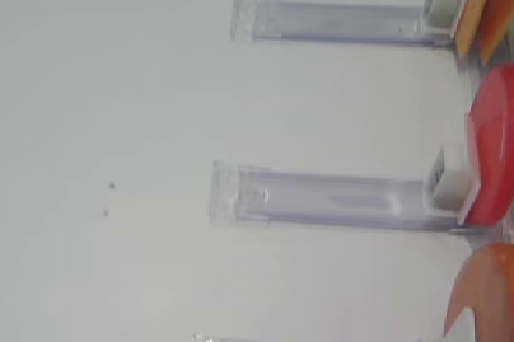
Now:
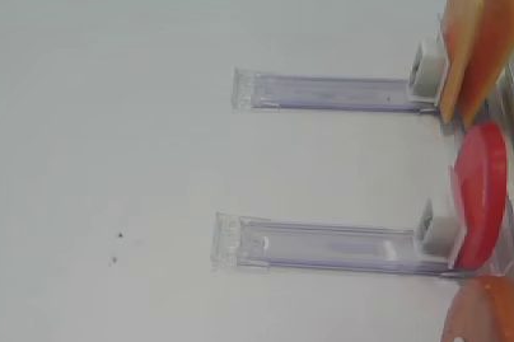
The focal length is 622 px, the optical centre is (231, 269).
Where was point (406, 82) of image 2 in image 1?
[420, 10]
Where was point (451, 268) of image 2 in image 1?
[461, 224]
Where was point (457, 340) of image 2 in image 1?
[466, 310]
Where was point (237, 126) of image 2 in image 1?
[235, 63]
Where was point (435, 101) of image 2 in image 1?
[451, 32]
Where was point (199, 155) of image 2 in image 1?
[194, 97]
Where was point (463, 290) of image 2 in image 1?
[475, 257]
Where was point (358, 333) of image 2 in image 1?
[361, 294]
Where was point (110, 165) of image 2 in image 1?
[98, 109]
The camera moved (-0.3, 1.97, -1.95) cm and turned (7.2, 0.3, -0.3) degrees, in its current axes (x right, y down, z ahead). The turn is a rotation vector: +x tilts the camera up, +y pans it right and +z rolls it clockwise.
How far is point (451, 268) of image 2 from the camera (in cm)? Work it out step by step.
Match in image 1: (461, 224)
Lens distortion: small
With the camera's turn undone = (461, 224) rotated by (-7.2, -0.3, 0.3) degrees = (457, 303)
Disparity in y = 303 - 268 = 35 px
Pixels from centre = 303 - 269 = 34 px
Depth = (focal length × move down - pixels from centre × move ahead) / disparity = (622 × 1.97 - 34 × (-1.95)) / 35 = (1225.34 - (-66.3)) / 35 = 1291.64 / 35 = 36.9 cm
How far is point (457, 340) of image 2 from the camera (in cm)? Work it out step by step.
Match in image 1: (466, 310)
Lens distortion: small
With the camera's turn undone = (466, 310) rotated by (-7.2, -0.3, 0.3) degrees = (466, 391)
Disparity in y = 391 - 340 = 51 px
Pixels from centre = 391 - 269 = 122 px
Depth = (focal length × move down - pixels from centre × move ahead) / disparity = (622 × 1.97 - 122 × (-1.95)) / 51 = (1225.34 - (-237.9)) / 51 = 1463.24 / 51 = 28.7 cm
